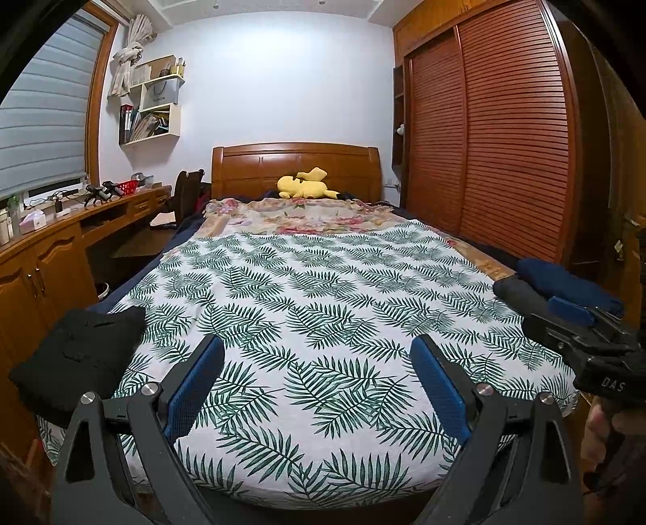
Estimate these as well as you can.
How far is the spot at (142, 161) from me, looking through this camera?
173.6cm
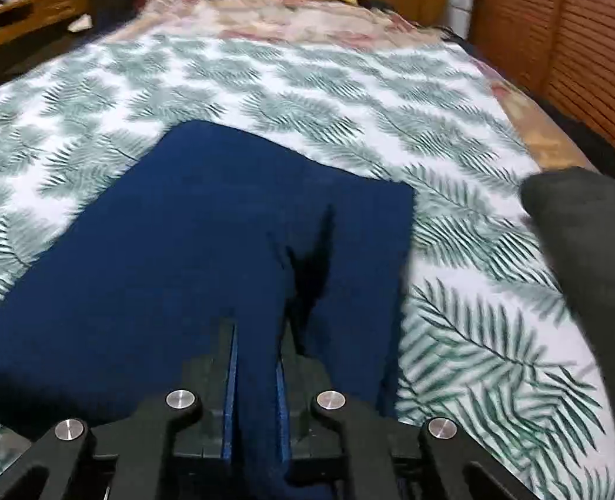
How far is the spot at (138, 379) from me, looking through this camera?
14.0cm
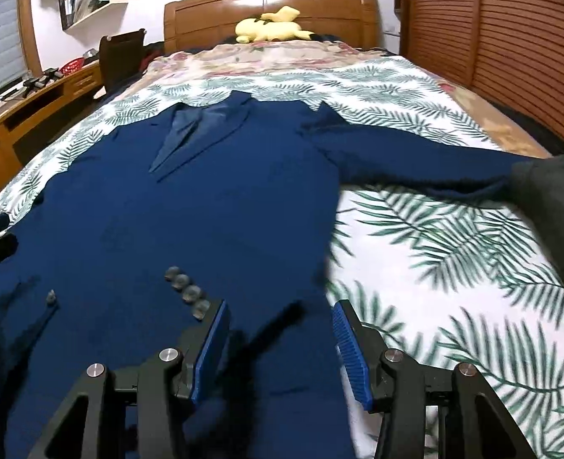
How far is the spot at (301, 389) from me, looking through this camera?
11.6cm
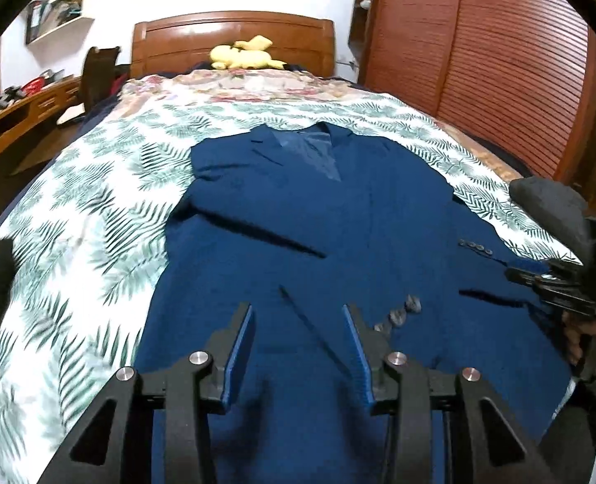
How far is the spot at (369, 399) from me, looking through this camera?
6.0cm
